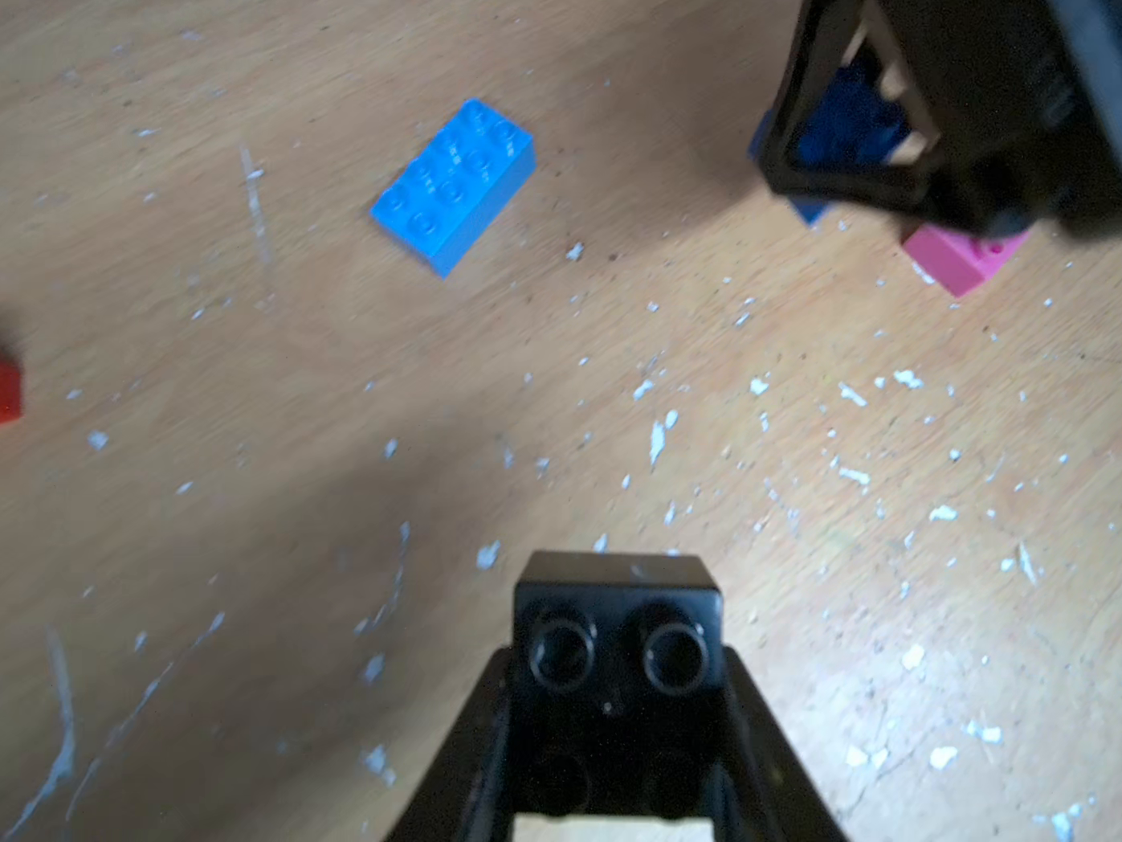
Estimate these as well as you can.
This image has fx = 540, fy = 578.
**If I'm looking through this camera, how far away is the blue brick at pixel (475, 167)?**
It's roughly 8.2 in from the lens.

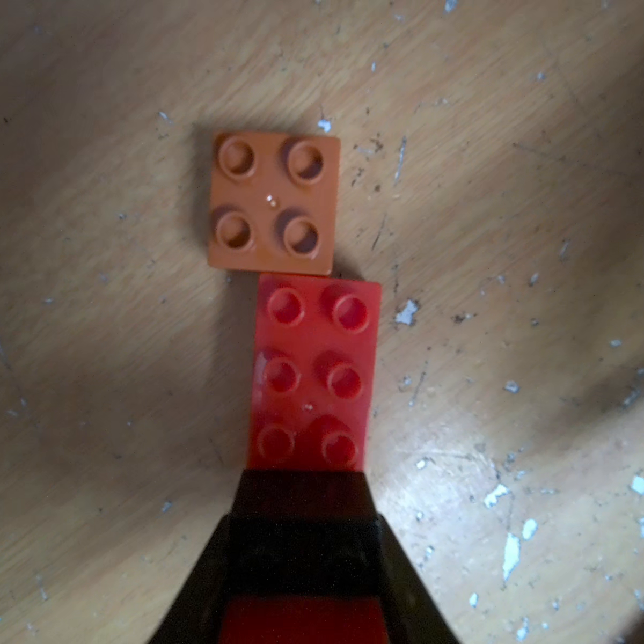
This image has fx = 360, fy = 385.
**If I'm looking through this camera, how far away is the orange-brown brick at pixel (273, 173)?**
It's roughly 3.2 in from the lens.

